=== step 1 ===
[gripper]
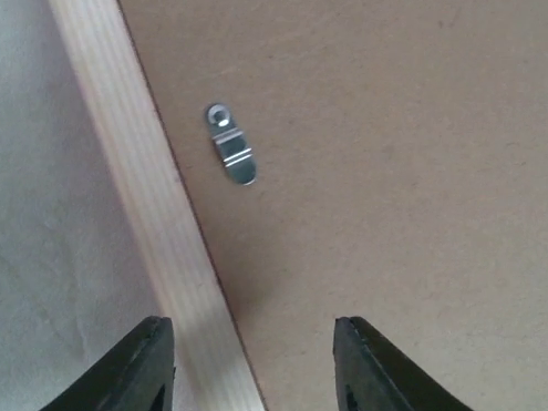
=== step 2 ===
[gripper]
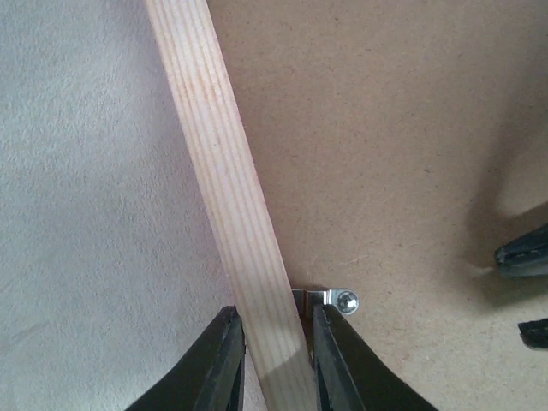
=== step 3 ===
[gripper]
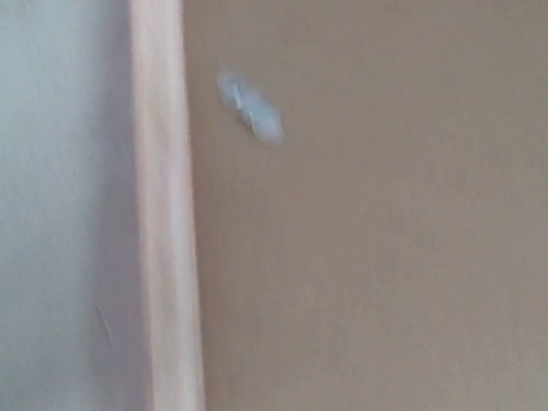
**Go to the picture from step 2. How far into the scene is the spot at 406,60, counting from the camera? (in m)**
Maybe 0.104 m.

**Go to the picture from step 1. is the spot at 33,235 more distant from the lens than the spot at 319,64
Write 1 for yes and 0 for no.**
0

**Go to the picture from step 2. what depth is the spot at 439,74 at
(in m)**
About 0.105 m from the camera.

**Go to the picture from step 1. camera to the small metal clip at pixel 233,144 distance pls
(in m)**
It's roughly 0.126 m from the lens.

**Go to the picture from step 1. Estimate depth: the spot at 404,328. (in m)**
I'd say 0.144 m.

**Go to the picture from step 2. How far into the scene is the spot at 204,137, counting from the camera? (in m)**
I'd say 0.090 m.

